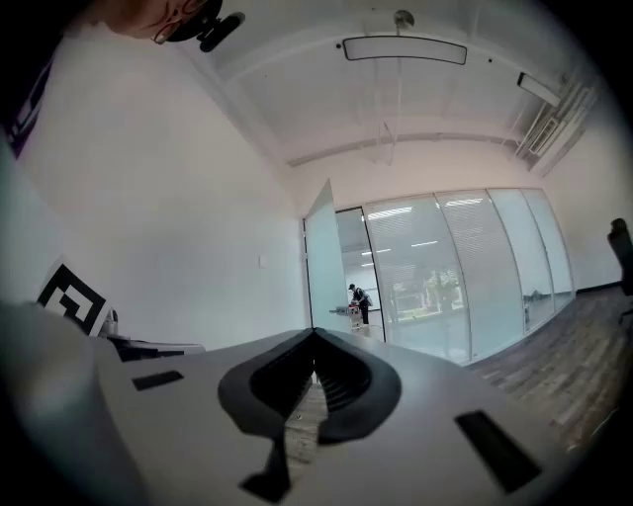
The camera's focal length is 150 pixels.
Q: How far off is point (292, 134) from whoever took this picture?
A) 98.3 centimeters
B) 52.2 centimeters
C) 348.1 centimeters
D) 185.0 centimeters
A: D
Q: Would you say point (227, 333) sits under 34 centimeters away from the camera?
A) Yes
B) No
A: B
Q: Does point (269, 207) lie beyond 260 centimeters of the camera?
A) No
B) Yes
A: A
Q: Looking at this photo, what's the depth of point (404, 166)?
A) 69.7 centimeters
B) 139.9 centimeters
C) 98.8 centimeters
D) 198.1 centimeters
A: D
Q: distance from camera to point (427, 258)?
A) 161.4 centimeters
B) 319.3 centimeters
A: A
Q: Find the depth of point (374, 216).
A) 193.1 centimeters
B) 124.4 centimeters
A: A
